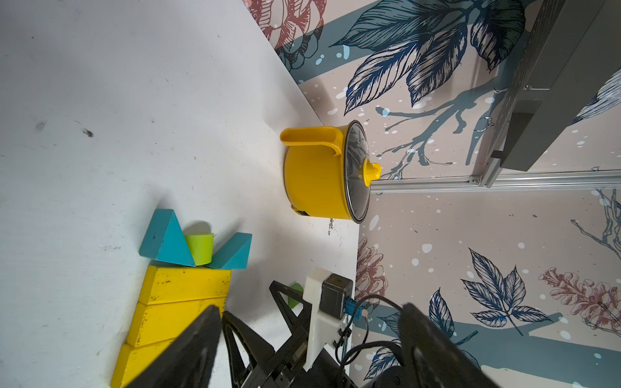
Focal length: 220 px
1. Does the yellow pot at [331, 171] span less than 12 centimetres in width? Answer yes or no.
No
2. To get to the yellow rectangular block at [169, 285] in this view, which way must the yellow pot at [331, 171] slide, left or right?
Left
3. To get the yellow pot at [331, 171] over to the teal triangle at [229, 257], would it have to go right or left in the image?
Left
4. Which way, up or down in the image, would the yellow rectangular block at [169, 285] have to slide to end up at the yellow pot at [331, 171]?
Up
